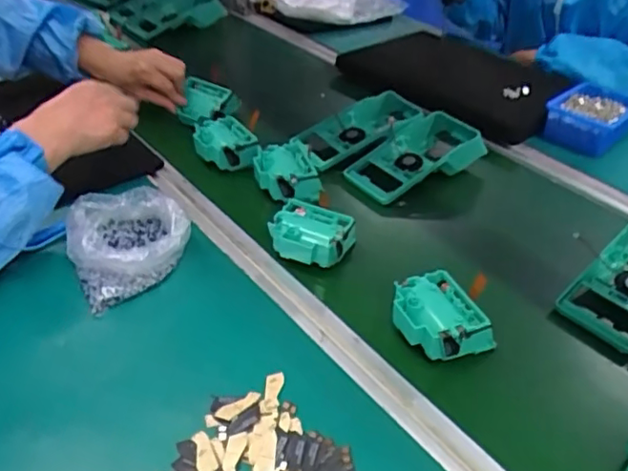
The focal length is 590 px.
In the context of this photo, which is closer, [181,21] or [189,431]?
[189,431]

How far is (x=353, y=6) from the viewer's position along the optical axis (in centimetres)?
119.1

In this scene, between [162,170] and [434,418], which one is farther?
[162,170]

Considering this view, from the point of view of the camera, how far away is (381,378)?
487mm

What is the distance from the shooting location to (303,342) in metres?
0.514

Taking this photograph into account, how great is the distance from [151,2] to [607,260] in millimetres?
922

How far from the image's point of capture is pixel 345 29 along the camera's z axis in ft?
4.115

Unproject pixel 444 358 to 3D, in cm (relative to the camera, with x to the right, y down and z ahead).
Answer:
(11.1, 10.5, 50.5)

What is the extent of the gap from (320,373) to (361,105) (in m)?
0.475

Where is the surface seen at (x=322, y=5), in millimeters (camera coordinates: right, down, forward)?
(17, -473, 1216)

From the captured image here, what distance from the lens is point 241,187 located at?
0.714 meters

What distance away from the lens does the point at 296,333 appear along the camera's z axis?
1.715ft

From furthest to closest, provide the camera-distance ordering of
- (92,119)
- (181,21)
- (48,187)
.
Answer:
(181,21)
(92,119)
(48,187)

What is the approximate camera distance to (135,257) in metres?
0.548

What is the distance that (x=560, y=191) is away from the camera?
78.1 centimetres

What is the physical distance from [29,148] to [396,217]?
398mm

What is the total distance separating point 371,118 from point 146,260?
429 millimetres

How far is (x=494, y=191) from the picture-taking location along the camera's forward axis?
784 millimetres

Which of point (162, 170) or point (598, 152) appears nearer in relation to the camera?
point (162, 170)

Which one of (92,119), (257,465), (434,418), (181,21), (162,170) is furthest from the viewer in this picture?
(181,21)

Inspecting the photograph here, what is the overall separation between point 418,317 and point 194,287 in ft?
0.697

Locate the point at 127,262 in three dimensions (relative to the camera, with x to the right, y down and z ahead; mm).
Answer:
(-173, 25, 548)

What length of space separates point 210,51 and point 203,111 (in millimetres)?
346
